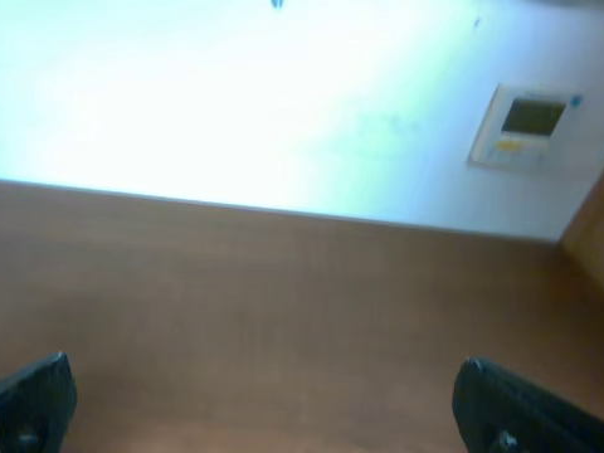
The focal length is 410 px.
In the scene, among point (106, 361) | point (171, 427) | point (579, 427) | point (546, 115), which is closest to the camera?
point (579, 427)

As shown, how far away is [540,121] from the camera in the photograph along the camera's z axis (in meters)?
0.65

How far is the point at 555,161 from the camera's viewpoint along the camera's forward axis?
27.32 inches

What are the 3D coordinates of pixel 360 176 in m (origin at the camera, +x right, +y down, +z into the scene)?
(0.098, -0.085, 0.706)

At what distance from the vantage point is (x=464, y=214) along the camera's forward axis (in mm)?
749

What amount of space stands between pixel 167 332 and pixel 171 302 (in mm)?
49

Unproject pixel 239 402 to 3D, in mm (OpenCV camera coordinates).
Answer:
(-65, 182, 420)

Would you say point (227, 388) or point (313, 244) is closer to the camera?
point (227, 388)

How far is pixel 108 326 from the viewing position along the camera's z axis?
469 mm

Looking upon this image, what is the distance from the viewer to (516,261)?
720 mm

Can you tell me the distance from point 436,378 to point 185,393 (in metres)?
0.29

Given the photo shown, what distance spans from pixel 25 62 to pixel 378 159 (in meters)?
0.57

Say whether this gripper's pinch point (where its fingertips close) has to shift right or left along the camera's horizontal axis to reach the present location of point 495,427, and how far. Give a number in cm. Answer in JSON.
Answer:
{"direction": "right", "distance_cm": 4.7}

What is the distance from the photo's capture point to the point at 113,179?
0.70 m

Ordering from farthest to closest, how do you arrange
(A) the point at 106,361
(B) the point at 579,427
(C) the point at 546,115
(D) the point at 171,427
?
(C) the point at 546,115
(A) the point at 106,361
(D) the point at 171,427
(B) the point at 579,427

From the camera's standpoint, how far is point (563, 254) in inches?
29.86

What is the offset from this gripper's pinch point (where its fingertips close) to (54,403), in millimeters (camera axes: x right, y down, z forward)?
(-43, 3, -13)

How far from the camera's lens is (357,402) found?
1.461 ft

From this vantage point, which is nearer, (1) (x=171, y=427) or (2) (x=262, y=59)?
(1) (x=171, y=427)

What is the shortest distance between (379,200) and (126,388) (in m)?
0.50

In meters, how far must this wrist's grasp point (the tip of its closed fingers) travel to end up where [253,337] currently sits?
0.41

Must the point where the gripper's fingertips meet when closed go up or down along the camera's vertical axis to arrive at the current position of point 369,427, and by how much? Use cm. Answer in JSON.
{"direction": "down", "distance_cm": 17.0}

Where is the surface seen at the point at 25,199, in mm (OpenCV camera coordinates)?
(-467, -46, 648)

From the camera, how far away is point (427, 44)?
0.59 metres

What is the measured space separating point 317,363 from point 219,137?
1.272 ft

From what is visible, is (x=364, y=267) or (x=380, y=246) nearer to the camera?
(x=364, y=267)

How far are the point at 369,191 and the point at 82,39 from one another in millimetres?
512
